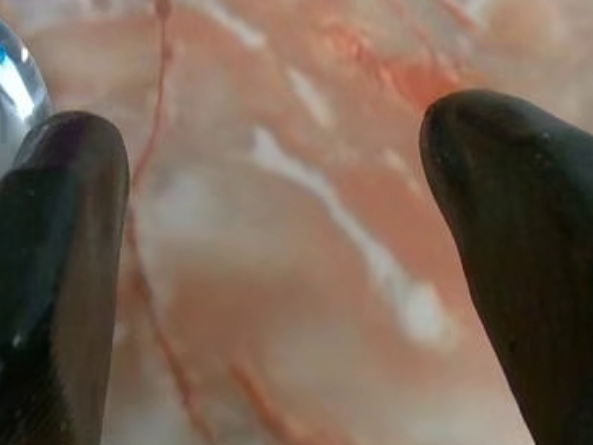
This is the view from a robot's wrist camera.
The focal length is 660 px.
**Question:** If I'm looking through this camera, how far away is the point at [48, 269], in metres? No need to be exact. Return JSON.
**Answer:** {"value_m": 0.06}

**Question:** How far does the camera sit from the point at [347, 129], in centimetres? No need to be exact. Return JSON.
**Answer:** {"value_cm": 20}

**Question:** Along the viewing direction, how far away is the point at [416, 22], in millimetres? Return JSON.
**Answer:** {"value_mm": 238}

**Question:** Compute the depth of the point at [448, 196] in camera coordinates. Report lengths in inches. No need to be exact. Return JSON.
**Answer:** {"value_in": 4}

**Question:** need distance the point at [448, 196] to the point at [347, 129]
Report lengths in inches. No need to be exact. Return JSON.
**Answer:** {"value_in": 4}

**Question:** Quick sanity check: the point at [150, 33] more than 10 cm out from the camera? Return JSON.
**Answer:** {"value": true}

